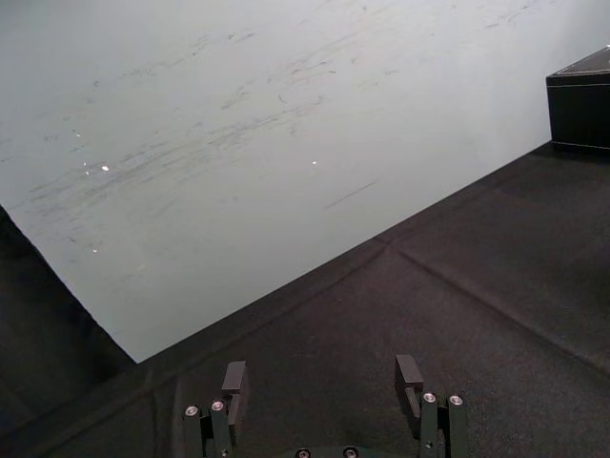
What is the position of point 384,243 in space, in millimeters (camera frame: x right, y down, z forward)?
(111, 21, 554)

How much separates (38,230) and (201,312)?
0.982ft

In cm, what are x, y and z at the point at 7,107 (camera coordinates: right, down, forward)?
(-47.3, -19.2, 58.9)

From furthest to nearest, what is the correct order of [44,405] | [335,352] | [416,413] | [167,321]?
1. [167,321]
2. [44,405]
3. [335,352]
4. [416,413]

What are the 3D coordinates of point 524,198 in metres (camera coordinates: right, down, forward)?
(0.293, -0.041, 0.509)

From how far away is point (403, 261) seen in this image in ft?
1.621

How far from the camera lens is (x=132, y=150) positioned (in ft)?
2.018

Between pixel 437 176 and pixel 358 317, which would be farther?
pixel 437 176

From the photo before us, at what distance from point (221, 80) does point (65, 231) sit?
1.182ft

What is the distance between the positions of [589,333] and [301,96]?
0.516 m

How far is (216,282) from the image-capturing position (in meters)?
0.682

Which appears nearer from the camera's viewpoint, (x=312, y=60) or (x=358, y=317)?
(x=358, y=317)

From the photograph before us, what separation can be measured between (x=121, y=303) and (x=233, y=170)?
30.7cm

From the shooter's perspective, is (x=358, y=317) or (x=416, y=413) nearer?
(x=416, y=413)

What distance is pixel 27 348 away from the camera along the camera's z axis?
1.793 ft

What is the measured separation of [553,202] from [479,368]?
11.16 inches

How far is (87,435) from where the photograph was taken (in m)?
0.442

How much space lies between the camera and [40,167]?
603mm

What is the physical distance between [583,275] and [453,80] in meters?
0.461

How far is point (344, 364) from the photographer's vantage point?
374 mm

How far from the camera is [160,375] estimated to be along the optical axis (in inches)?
19.33

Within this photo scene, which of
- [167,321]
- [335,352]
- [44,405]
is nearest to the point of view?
[335,352]

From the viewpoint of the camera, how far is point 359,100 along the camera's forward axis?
2.150 feet
